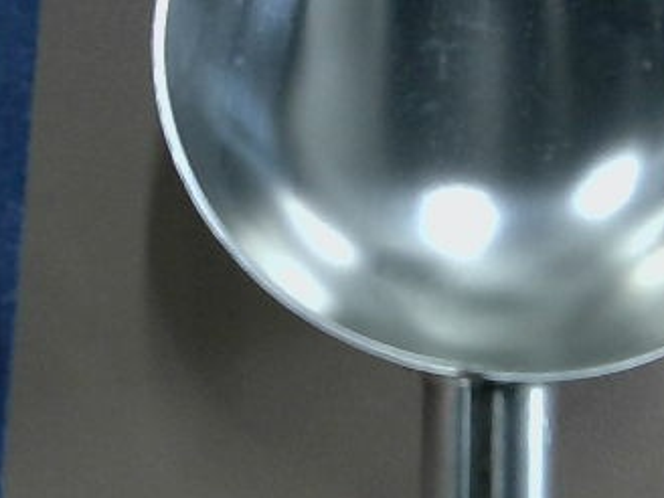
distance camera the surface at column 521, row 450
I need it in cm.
Roughly 12.8 cm from the viewpoint.

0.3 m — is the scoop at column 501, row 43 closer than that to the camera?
Yes

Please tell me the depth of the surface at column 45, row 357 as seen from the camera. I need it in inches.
The camera is 6.8 in from the surface at column 45, row 357.

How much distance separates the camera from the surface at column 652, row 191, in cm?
The surface at column 652, row 191 sits about 13.2 cm away.

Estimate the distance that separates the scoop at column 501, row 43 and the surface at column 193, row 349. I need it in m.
They're about 0.079 m apart.

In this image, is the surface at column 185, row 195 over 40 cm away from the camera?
No

